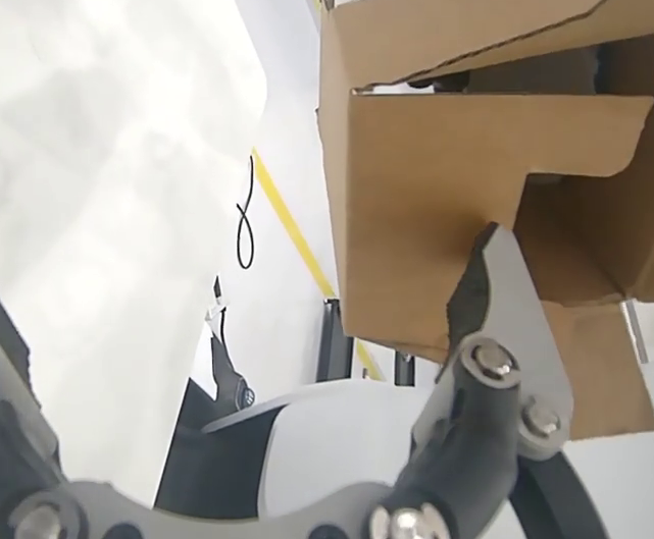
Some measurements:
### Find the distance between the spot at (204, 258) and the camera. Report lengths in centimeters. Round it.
Roughly 51 centimeters from the viewpoint.

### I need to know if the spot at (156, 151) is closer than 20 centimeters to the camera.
no

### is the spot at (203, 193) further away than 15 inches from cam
yes

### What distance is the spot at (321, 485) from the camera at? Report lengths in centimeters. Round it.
Approximately 53 centimeters.

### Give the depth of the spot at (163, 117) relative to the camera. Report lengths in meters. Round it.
It's about 0.44 meters away.

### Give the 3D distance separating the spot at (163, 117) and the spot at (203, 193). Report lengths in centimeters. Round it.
~10 centimeters

